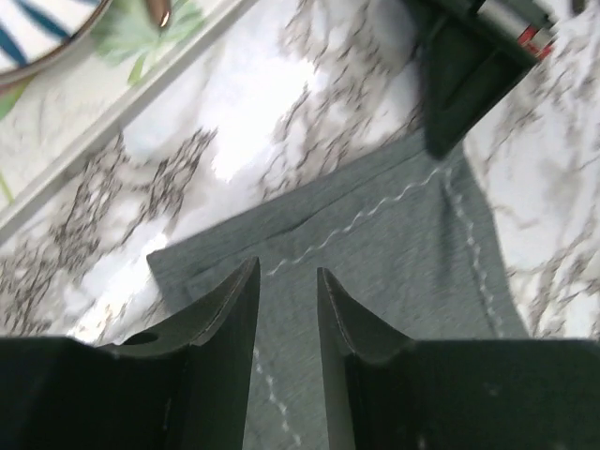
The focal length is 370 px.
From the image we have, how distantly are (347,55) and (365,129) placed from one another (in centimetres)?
5.5

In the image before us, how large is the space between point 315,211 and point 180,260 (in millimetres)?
96

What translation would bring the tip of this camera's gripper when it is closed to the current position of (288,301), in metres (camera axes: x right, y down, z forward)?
(-0.003, 0.031, 0.104)

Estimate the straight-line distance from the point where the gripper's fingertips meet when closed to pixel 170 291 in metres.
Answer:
0.115

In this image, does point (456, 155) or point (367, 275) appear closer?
point (367, 275)

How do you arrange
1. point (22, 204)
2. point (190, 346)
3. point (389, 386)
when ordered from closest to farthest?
point (389, 386), point (190, 346), point (22, 204)

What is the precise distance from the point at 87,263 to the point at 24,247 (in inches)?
1.35

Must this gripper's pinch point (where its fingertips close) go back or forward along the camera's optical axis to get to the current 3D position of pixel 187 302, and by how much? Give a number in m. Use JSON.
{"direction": "forward", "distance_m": 0.086}

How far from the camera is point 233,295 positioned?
10.7 centimetres

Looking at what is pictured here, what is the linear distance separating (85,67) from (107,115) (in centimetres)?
3.0

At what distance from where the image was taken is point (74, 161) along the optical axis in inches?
8.46

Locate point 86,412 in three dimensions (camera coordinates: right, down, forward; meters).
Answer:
(-0.021, 0.018, 0.036)

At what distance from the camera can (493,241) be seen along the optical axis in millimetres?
300

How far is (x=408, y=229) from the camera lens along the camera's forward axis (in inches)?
10.98

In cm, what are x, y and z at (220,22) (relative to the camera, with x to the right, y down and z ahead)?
(-5.3, -13.5, 23.7)

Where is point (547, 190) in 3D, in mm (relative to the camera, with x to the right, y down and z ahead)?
(217, -34, 321)

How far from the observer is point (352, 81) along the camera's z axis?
0.268 meters

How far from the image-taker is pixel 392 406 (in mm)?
40

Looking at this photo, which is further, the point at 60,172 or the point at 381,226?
the point at 381,226

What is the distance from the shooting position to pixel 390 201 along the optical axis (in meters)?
0.276

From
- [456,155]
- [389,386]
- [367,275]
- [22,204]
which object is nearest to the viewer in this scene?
[389,386]

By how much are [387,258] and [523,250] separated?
13.3 centimetres

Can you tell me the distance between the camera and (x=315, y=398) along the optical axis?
256mm

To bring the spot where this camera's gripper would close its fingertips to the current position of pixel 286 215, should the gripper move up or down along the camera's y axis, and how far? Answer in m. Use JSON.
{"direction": "up", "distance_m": 0.029}

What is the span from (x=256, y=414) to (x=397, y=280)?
5.37 inches

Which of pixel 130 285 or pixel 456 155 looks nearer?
pixel 130 285

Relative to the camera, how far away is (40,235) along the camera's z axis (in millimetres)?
212
